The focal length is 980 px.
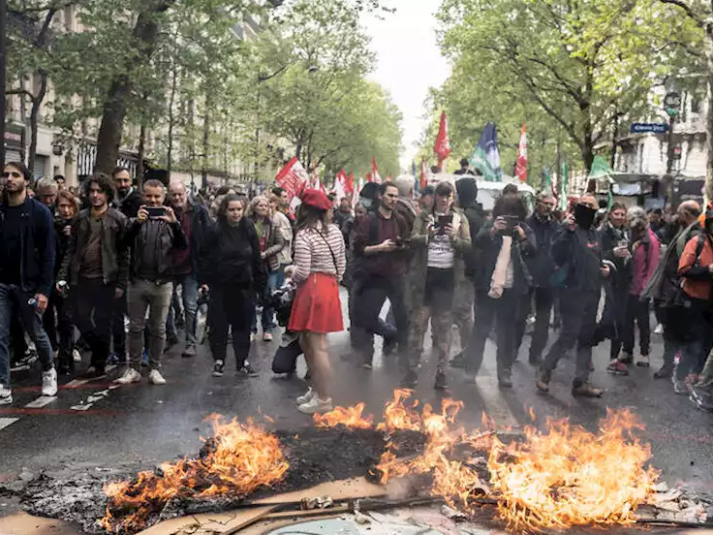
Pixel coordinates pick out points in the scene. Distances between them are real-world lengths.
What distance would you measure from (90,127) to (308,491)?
41.1 m

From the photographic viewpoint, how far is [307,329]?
331 inches

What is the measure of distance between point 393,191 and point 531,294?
6.13 ft

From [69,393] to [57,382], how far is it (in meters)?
0.54

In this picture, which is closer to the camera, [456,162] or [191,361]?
[191,361]

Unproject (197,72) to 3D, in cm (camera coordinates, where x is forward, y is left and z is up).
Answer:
(2166, 346, 425)

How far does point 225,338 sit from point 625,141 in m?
58.8

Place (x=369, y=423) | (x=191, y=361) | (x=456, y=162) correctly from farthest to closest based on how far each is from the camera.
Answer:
(x=456, y=162) → (x=191, y=361) → (x=369, y=423)

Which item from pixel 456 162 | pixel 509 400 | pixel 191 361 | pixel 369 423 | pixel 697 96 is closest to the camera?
pixel 369 423

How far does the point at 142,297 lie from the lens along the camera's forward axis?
9.70m

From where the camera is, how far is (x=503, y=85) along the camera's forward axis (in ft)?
125

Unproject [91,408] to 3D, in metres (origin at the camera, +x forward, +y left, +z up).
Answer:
(8.60, 2.28, -1.22)

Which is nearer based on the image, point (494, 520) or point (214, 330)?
point (494, 520)

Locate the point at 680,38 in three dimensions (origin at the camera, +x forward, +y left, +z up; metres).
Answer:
(29.55, -9.95, 7.04)

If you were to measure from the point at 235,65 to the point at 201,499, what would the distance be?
56.8 ft

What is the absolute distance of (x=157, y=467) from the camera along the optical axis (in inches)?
254

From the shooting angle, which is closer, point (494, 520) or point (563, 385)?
point (494, 520)

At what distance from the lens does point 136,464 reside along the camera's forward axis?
6.75m

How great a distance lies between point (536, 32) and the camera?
3702cm

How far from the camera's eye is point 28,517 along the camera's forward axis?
5475 millimetres

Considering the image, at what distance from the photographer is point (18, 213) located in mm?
8895

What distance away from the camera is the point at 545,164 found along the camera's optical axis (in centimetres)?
5902

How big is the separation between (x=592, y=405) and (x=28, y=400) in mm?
5131
